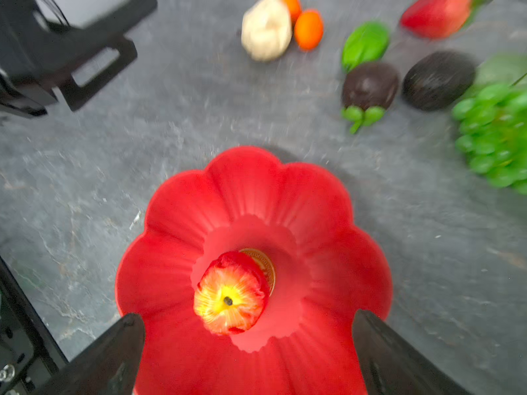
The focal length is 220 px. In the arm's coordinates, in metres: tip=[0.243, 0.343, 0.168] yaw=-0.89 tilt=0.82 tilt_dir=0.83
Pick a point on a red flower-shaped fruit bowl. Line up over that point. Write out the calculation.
Red flower-shaped fruit bowl: pixel (268, 206)
Spot straight below the gripper: (263, 300)
Offset right in the image ≈ 0.005 m
Offset up in the image ≈ 0.091 m
Image right, in the arm's axes = (cos(yaw), sin(yaw)) = (cos(-0.89), sin(-0.89)) = (0.629, -0.777)
Image up, in the arm's axes = (-sin(yaw), cos(yaw)) = (0.777, 0.629)
Move = offset right · image right + offset up · image up = 0.005 · (0.629, -0.777) + 0.091 · (0.777, 0.629) = (0.074, 0.053) m
Target = tip + move = (0.243, 0.343) + (0.074, 0.053) = (0.317, 0.396) m
Length of the move = √(0.074² + 0.053²) = 0.091 m
Lined up already (within 0.02 m)? 0.091 ≥ 0.02, so no
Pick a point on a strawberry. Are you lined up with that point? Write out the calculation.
Strawberry: pixel (433, 18)
Spot straight below the gripper: (263, 300)
Offset right in the image ≈ 0.222 m
Offset up in the image ≈ 0.306 m
Image right, in the arm's axes = (cos(yaw), sin(yaw)) = (cos(-0.89), sin(-0.89)) = (0.629, -0.777)
Image up, in the arm's axes = (-sin(yaw), cos(yaw)) = (0.777, 0.629)
Move = offset right · image right + offset up · image up = 0.222 · (0.629, -0.777) + 0.306 · (0.777, 0.629) = (0.377, 0.020) m
Target = tip + move = (0.243, 0.343) + (0.377, 0.020) = (0.620, 0.363) m
Length of the move = √(0.377² + 0.020²) = 0.378 m
Lined up (within 0.02 m)? 0.378 ≥ 0.02, so no
